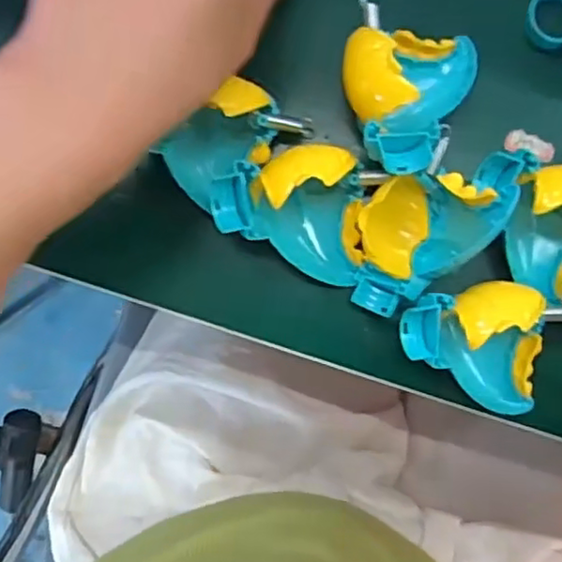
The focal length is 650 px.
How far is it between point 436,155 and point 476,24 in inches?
3.01

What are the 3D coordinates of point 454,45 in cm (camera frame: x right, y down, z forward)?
(7.8, -10.5, 29.2)

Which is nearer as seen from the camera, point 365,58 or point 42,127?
point 42,127

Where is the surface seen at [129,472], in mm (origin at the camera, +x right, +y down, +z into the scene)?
(-112, 143, 480)

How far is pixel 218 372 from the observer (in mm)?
448

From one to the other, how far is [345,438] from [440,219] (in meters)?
0.228

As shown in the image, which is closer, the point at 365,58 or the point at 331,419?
the point at 365,58

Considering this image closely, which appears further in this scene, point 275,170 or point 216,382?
point 216,382

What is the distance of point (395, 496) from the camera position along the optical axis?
453mm

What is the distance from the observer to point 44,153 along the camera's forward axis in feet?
0.709

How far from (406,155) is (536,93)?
0.084 meters

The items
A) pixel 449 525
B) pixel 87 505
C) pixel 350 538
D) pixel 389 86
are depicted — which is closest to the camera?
pixel 389 86

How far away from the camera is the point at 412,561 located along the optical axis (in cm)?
38.5

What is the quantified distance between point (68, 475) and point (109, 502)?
5.6cm

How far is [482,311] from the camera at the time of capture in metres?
0.262

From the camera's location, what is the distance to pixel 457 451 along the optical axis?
1.560 ft

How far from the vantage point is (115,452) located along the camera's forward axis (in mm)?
494

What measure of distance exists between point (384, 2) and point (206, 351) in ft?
0.844

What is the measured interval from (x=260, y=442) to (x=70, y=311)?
0.724 meters

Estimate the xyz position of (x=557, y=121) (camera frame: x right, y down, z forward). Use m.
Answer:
(0.129, -0.074, 0.298)

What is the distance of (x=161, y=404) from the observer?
18.74 inches

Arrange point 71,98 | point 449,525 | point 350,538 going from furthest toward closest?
1. point 449,525
2. point 350,538
3. point 71,98

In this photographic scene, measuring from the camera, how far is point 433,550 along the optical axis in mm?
420
